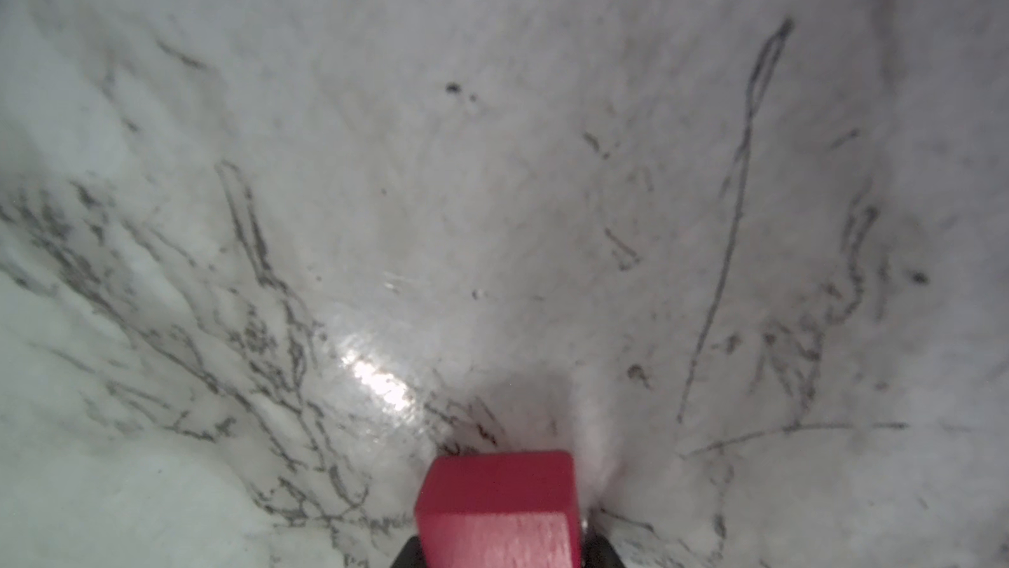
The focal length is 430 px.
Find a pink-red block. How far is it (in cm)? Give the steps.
Location: (496, 511)
Edges: (422, 546), (580, 541)
Size in the image = √((580 - 422)² + (546 - 541)²) = 158 px
Real size ≈ 3.0 cm
Depth = focal length · real size / size in the image = 430 · 3.0 / 158 = 8.2 cm
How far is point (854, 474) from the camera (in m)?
0.08
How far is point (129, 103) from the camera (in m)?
0.07
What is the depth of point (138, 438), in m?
0.10
